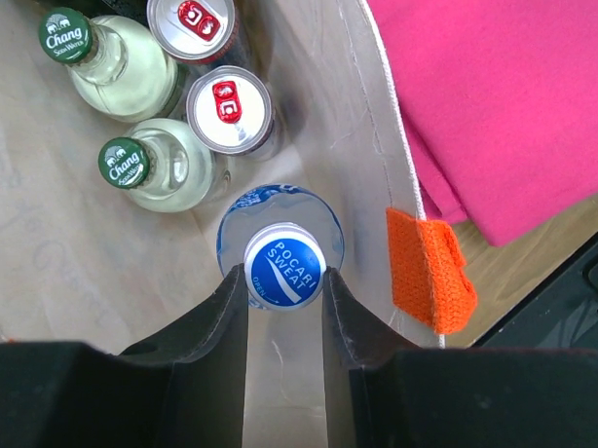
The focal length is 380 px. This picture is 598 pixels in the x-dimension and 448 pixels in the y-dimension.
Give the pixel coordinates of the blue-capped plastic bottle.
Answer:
(280,218)

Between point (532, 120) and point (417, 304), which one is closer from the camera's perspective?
point (417, 304)

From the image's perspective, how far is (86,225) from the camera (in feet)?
0.758

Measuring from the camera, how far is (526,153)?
327 mm

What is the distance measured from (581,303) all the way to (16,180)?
1.580 feet

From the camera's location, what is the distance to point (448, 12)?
12.44 inches

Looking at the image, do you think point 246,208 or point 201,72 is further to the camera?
point 201,72

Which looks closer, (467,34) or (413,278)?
(413,278)

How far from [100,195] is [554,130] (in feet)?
1.205

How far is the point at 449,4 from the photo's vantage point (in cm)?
31.6

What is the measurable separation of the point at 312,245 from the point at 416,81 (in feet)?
0.784

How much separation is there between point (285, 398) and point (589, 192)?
335 mm

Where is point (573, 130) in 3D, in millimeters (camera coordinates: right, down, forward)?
(239, -81, 326)

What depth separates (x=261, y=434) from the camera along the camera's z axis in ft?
0.492

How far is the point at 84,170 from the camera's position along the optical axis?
253 mm

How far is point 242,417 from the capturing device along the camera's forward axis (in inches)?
4.11

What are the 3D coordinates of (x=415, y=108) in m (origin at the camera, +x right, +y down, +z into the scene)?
(0.098, -0.097, 0.318)

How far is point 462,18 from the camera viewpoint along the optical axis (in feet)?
1.040
